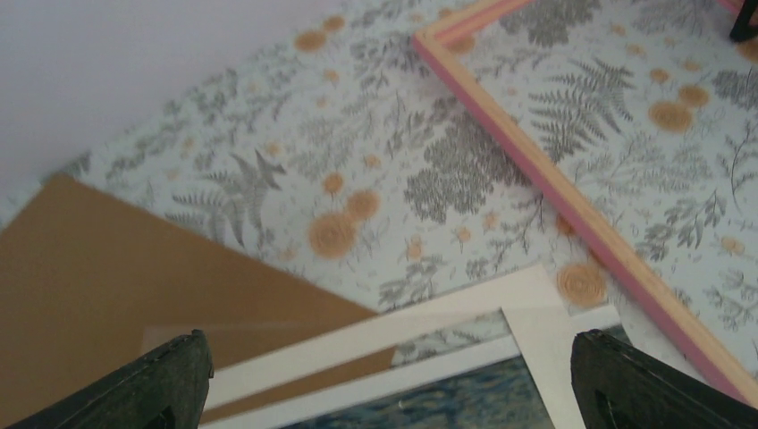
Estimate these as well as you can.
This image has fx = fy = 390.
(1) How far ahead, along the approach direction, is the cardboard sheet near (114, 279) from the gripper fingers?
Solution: 218 mm
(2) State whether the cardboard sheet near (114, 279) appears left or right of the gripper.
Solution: left
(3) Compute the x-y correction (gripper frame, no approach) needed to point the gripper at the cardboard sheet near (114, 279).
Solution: left by 248 mm, down by 131 mm
